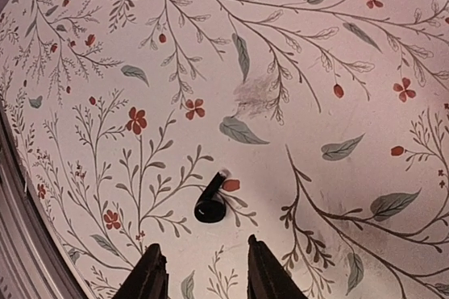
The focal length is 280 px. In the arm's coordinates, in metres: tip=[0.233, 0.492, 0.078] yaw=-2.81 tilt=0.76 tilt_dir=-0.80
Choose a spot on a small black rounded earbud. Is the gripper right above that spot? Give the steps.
Small black rounded earbud: at (209, 209)
Going straight down, the gripper lands at: (247, 225)
Gap right in the image: about -0.020 m
Gap up in the image: about 0.010 m
Image right, in the arm's axes = (cos(yaw), sin(yaw)) = (cos(-2.81), sin(-2.81)) = (-0.946, -0.326)
Image up, in the arm's axes = (-sin(yaw), cos(yaw)) = (0.326, -0.946)
Move = gap right * image right + gap up * image up = -0.020 * (-0.946, -0.326) + 0.010 * (0.326, -0.946) = (0.022, -0.003) m
New position = tip + move = (0.233, 0.492) + (0.022, -0.003) = (0.255, 0.489) m
Distance to move = sqrt(0.022^2 + (-0.003)^2) = 0.022 m
Lined up (within 0.02 m)? 0.022 >= 0.02, so no
